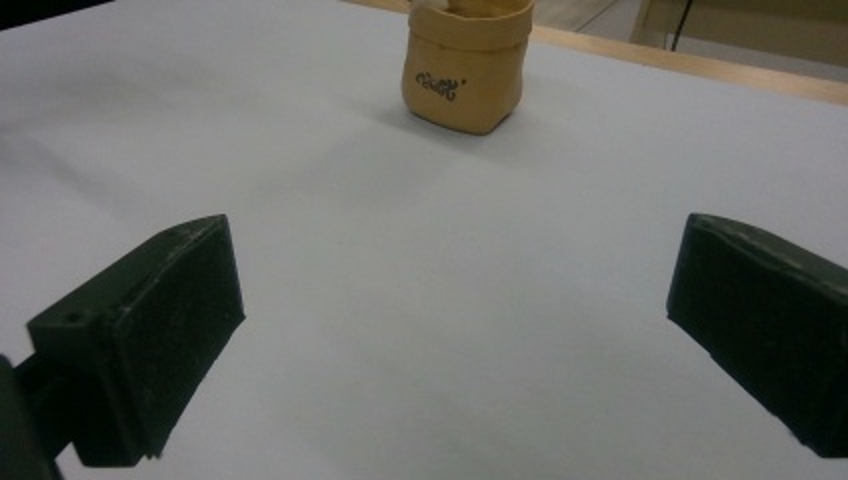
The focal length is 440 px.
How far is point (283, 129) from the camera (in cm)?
31.4
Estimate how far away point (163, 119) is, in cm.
33.0
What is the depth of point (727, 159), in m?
0.27
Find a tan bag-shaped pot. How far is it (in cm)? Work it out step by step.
Position in the image: (461, 85)
Opposite edges: (406, 56), (520, 69)
Span in pixels = √((520 - 406)² + (69 - 56)²) = 115 px
Physical span ≈ 7.6 cm
Depth = focal length · physical span / span in pixels = 440 · 7.6 / 115 = 29.1 cm
